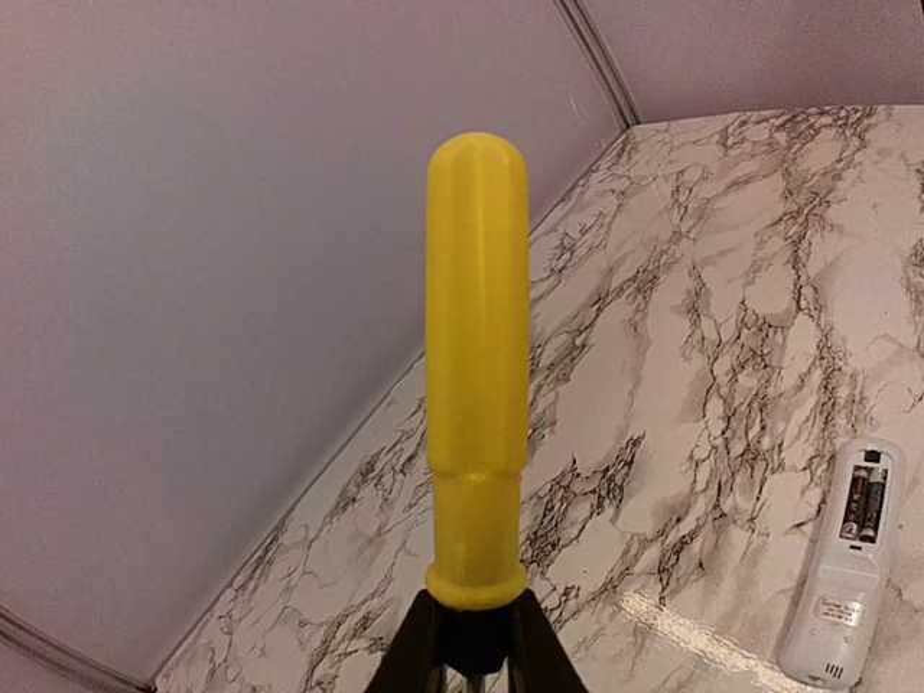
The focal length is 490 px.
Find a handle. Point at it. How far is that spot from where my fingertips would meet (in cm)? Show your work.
Where the fingertips would meet: at (476, 609), depth ≈ 9.3 cm
Handle: at (477, 186), depth ≈ 7.1 cm
Forward = object depth − fingertip depth = 7.1 − 9.3 = -2.2 cm
Right of the fingertips ≈ 0.0 cm
Down from the fingertips ≈ -7.9 cm
Straight-line distance = √(forward² + right² + down²) = √((-2.2)² + 0.0² + (-7.9)²) = 8.2 cm
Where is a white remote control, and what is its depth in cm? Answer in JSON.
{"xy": [826, 646], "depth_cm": 16.1}
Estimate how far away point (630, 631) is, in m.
0.246
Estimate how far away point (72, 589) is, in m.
0.400
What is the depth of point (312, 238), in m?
0.527
